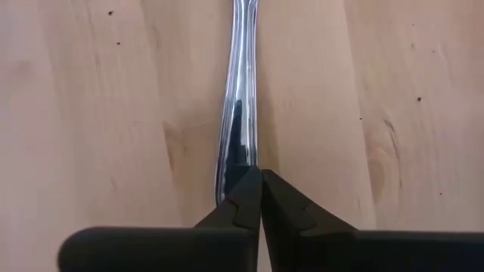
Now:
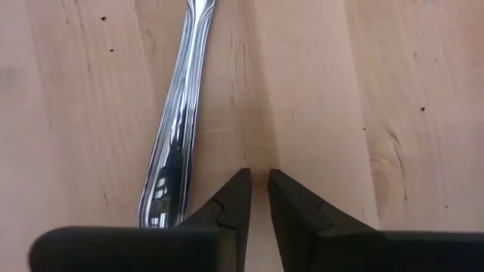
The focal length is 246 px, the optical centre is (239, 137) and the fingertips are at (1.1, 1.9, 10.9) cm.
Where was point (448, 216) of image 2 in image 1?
[443, 204]
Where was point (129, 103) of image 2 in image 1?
[135, 93]
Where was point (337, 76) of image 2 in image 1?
[336, 70]
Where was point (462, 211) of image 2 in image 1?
[456, 199]
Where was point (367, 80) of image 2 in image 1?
[365, 73]
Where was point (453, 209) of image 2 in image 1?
[447, 197]
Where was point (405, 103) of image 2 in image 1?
[401, 93]
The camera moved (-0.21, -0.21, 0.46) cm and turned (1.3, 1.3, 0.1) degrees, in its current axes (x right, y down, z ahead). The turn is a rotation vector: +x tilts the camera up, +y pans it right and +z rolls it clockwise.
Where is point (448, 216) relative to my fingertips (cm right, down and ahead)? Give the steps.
In image 1: (443, 204)
Lens distortion: small
Corrected for the turn = (443, 204) rotated by (-1.3, -1.3, -0.1) degrees = (435, 208)
Shift in x = 435 − 448 = -13 px
Pixels from centre = 435 − 239 = 196 px
Depth = (focal length × move right − pixels from centre × move ahead) ÷ shift = (246 × (-0.21) − 196 × 0.46) ÷ (-13) = (-51.66 − 90.16) ÷ (-13) = -141.82 ÷ (-13) = 10.9 cm
Right of the camera = (x − centre x) × depth ÷ focal length = (448 − 239) × 10.9 ÷ 246 = 9.3 cm
Down from the camera = (y − centre y) × depth ÷ focal length = (216 − 137) × 10.9 ÷ 246 = 3.5 cm
From the fingertips = (right, down, depth) − fingertips = (9.3, 3.5, 10.9) − (1.1, 1.9, 10.9) = (8.2, 1.6, 0.0) cm
Between the fingers? no
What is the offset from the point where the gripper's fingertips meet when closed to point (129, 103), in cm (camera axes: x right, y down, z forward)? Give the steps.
In image 1: (135, 93)
Lens distortion: small
Corrected for the turn = (135, 93) rotated by (-1.3, -1.3, -0.1) degrees = (129, 99)
Shift in y = 99 − 103 = -4 px, too small to triangulate
Estimated depth ≈ 9.5 cm
Right of the camera = (x − centre x) × depth ÷ focal length = (129 − 239) × 9.5 ÷ 246 = -4.2 cm
Down from the camera = (y − centre y) × depth ÷ focal length = (103 − 137) × 9.5 ÷ 246 = -1.3 cm
From the fingertips = (right, down, depth) − fingertips = (-4.2, -1.3, 9.5) − (1.1, 1.9, 10.9) = (-5.3, -3.2, -1.4) cm
Between the fingers? no
